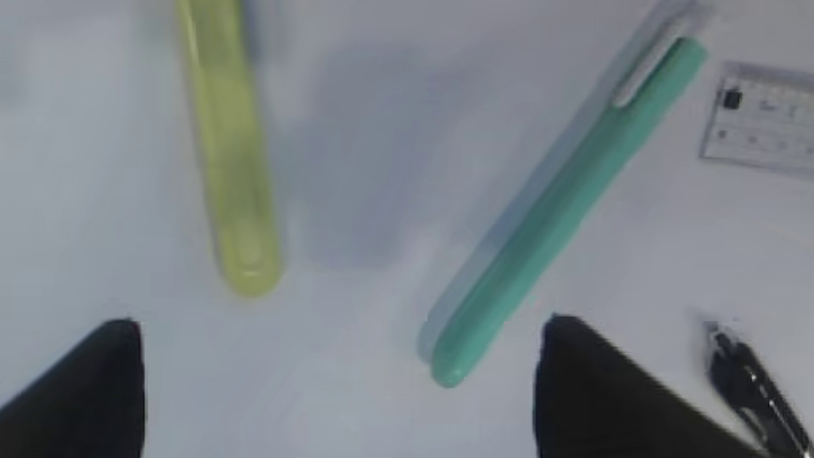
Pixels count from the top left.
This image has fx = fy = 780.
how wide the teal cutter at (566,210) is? 0.013 meters.
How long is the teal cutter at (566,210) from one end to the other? 0.118 meters.
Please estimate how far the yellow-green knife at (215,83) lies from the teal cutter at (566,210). 0.103 meters.
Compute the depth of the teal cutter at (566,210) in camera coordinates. 0.218 meters.
